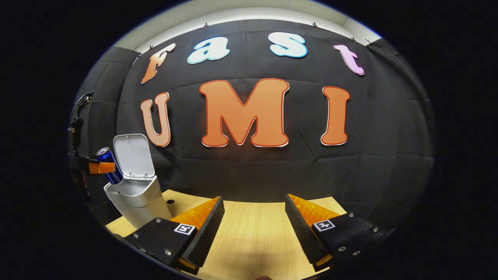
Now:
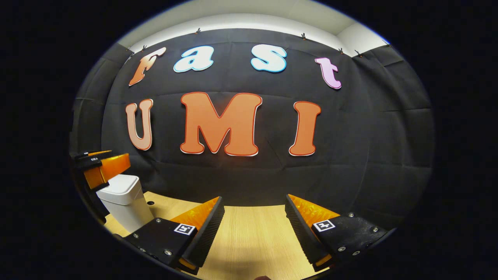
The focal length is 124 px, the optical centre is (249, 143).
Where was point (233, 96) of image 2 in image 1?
[257, 82]
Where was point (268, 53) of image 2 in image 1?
[286, 40]
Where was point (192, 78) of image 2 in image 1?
[209, 68]
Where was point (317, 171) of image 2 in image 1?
[348, 163]
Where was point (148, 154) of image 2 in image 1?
[167, 150]
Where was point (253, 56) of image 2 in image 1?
[272, 43]
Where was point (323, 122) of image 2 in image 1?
[352, 109]
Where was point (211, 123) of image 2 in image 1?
[235, 112]
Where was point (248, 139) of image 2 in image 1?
[277, 127]
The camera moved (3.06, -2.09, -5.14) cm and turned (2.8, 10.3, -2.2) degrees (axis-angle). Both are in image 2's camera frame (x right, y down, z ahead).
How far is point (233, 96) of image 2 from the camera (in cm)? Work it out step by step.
Same point in image 1: (257, 82)
Lens distortion: too large to triangulate
Depth ≈ 51.1 cm
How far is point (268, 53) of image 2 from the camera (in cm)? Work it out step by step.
Same point in image 1: (286, 40)
Lens distortion: too large to triangulate
Depth ≈ 48.8 cm
